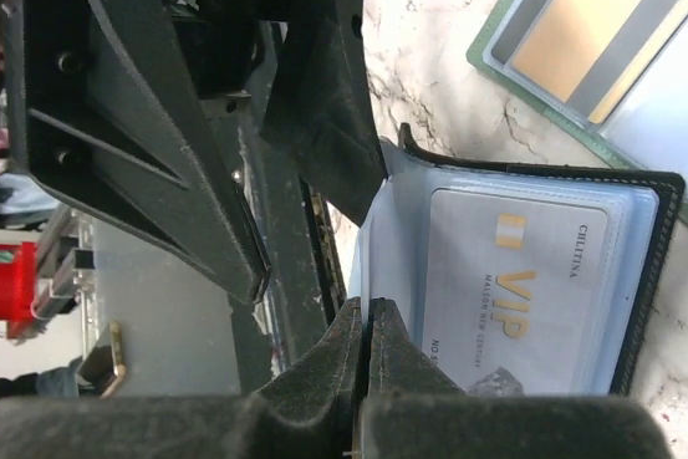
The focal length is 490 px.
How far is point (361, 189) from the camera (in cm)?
19.1
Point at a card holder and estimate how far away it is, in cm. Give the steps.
Position in the image: (519, 270)
Opposite edges: (358, 245), (652, 298)
Apparent span = √((652 − 358)² + (298 − 245)²) = 299 px
Actual span ≈ 9.4 cm
Distance = focal length × actual span ÷ apparent span = 490 × 9.4 ÷ 299 = 15.4 cm
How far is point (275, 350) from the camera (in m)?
0.38
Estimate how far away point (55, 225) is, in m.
0.82
